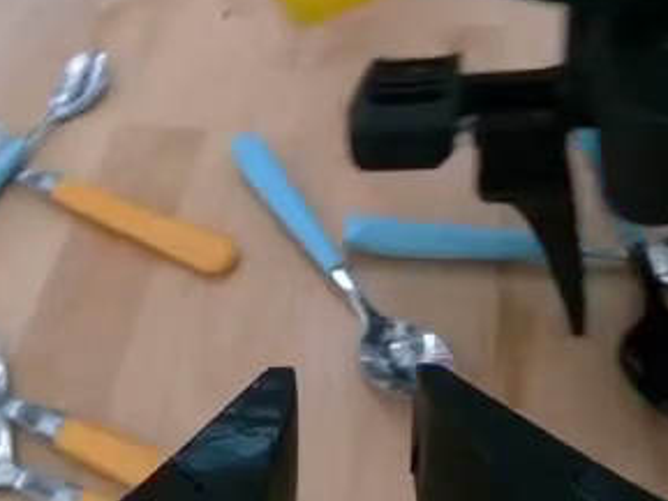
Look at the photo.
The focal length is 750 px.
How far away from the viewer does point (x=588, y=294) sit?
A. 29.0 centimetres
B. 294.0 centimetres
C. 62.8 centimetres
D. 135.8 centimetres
A
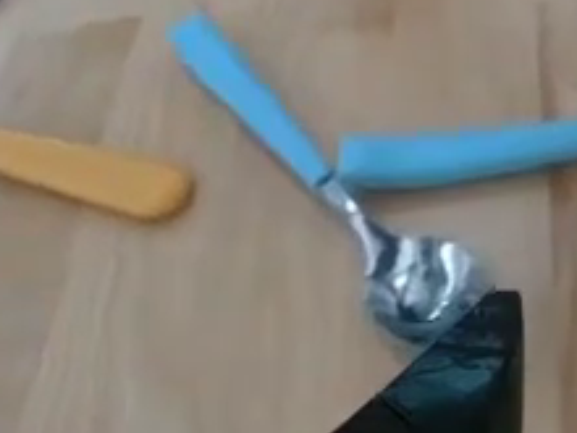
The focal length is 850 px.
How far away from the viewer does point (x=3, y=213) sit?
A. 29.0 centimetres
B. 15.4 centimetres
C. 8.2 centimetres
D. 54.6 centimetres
A
